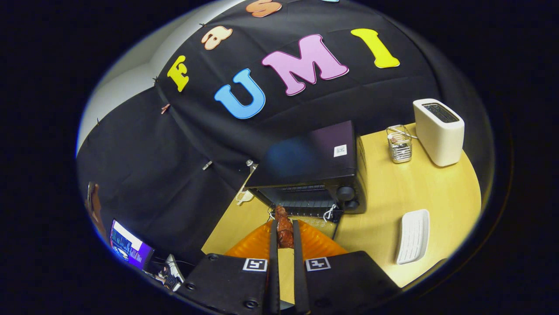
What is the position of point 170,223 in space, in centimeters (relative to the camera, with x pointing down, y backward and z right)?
(56.8, -79.0, -93.0)

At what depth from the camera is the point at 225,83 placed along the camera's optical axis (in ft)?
2.232

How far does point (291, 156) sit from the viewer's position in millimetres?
415

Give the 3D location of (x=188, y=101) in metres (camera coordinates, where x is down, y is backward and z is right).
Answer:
(-0.546, -0.823, -0.734)

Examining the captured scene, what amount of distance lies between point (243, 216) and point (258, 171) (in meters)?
0.314

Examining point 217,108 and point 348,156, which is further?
point 217,108

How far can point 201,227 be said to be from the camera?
0.980m

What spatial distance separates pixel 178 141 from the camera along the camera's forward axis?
100.3 centimetres

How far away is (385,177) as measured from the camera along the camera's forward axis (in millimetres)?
362

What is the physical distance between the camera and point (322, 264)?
0.193 ft

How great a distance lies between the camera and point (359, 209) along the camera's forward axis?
0.308 meters

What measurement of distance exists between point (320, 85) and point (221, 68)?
0.582 meters

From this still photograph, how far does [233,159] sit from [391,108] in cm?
117.7

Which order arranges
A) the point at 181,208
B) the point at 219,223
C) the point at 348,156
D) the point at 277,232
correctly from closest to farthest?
the point at 277,232
the point at 348,156
the point at 219,223
the point at 181,208

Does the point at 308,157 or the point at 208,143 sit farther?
the point at 208,143

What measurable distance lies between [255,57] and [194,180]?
1.151 m

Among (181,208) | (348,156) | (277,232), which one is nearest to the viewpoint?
(277,232)

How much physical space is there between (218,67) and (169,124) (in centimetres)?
77.1

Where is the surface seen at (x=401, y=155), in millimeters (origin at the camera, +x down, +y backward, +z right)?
(-29, -346, 380)

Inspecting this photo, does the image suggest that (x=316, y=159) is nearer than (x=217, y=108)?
Yes

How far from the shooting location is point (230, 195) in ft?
4.222

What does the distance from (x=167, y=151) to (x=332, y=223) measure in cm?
130.5

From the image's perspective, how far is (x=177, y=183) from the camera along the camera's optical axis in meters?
0.947
